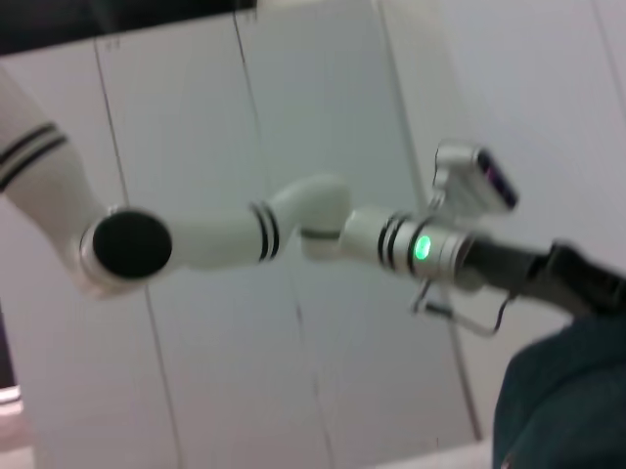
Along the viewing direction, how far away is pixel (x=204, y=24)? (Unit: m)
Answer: 1.59 m.
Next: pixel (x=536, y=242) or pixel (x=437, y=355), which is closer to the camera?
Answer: Pixel (x=536, y=242).
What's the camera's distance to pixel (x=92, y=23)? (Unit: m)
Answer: 4.40 m.
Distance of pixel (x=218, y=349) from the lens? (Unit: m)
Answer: 1.60 m.
